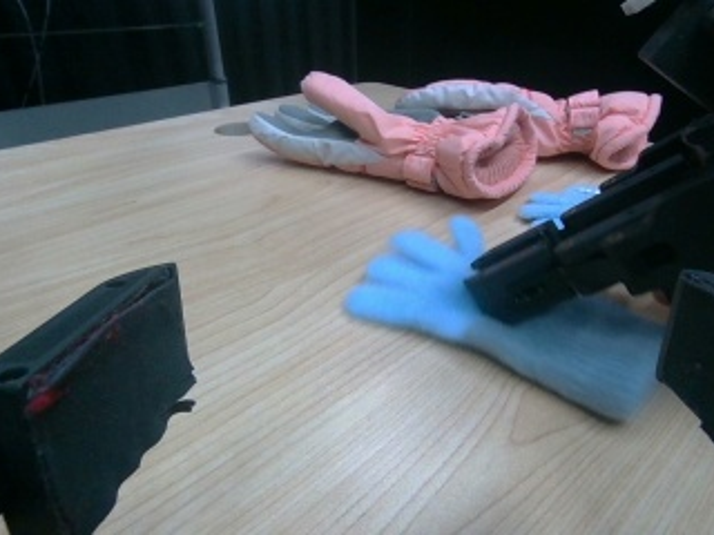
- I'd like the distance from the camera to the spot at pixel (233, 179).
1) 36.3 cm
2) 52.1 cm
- 1
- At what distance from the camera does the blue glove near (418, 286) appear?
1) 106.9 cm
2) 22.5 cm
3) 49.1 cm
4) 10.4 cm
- 2
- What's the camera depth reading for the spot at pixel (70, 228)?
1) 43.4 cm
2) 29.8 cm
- 2
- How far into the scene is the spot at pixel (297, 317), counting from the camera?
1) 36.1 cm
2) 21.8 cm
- 2
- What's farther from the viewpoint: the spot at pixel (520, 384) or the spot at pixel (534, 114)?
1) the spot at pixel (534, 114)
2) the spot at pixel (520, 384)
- 1
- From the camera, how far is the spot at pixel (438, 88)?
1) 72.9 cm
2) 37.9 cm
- 2
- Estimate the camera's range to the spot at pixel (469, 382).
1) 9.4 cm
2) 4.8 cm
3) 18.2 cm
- 3
